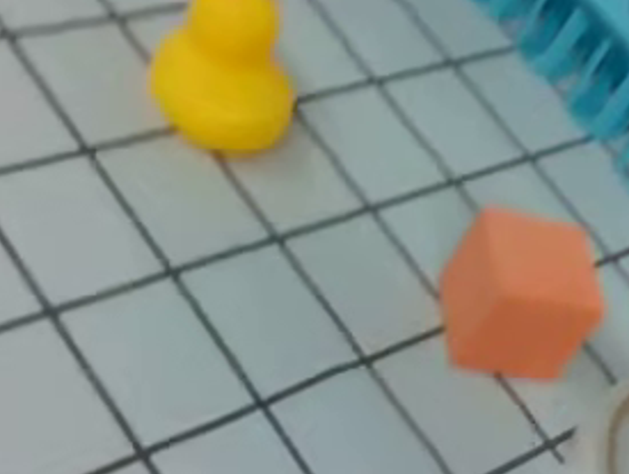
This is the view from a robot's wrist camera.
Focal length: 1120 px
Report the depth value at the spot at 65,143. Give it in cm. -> Roughly 42.3 cm from the viewpoint.
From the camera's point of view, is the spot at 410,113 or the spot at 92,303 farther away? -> The spot at 410,113 is further away.
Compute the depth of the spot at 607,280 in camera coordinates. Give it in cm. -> Looks like 48.5 cm.
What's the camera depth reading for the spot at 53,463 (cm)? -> It's 35.6 cm away.
